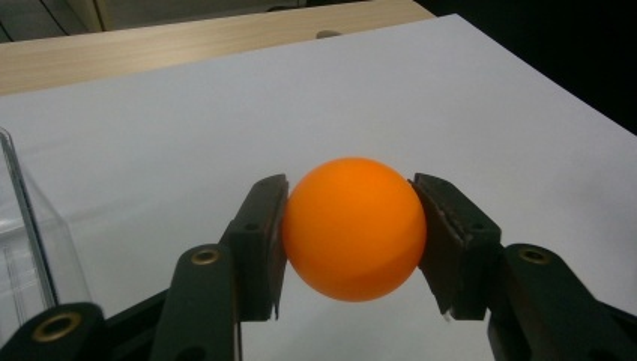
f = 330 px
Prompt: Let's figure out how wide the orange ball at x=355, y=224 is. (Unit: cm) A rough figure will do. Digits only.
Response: 3

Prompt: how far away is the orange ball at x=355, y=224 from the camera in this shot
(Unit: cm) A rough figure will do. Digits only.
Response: 7

